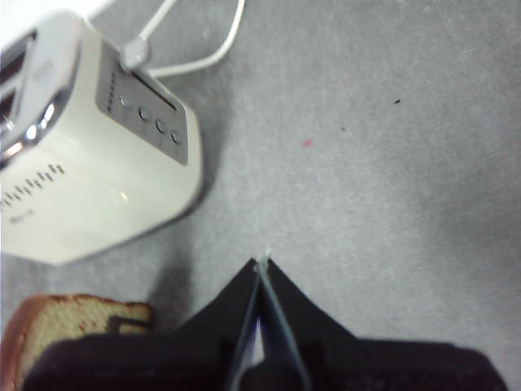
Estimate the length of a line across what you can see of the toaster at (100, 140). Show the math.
Actual span ~ 21.9 cm
Edge pixels: (100, 35), (100, 250)
Span in pixels = 250 - 35 = 215 px
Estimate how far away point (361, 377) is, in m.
0.054
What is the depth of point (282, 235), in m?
0.332
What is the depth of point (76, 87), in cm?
26.7
